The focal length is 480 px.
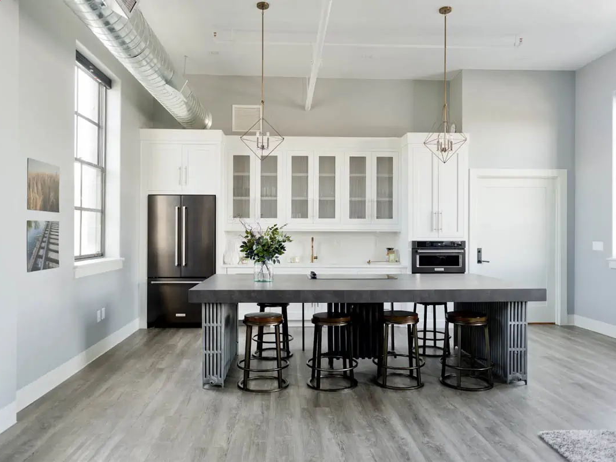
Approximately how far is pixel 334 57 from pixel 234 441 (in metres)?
4.83

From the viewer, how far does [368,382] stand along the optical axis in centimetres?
396

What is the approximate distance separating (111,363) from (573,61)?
653 centimetres

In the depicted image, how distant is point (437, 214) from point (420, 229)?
0.29 meters

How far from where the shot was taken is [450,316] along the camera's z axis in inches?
155

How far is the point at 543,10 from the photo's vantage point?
15.8 ft

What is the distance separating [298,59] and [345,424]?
463cm

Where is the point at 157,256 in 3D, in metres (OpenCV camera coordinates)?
(-1.94, 0.34, 6.18)

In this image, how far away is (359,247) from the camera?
701 cm

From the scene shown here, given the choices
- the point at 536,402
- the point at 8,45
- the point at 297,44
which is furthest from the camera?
the point at 297,44

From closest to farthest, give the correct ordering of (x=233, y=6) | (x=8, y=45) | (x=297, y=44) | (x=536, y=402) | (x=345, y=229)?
1. (x=8, y=45)
2. (x=536, y=402)
3. (x=233, y=6)
4. (x=297, y=44)
5. (x=345, y=229)

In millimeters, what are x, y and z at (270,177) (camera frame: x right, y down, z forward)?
(-514, -732, 6611)

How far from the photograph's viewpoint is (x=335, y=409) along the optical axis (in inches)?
132

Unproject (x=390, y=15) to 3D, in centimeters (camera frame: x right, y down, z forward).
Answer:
(84, -220, 490)

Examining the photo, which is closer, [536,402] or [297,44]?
[536,402]

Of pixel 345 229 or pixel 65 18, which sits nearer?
pixel 65 18

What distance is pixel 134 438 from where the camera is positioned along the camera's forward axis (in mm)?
2848

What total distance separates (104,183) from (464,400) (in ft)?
13.9

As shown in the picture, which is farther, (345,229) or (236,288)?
(345,229)

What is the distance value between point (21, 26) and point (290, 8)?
242cm

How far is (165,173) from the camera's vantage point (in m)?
6.21

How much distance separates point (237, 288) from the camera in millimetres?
3684

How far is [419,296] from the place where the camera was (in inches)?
144
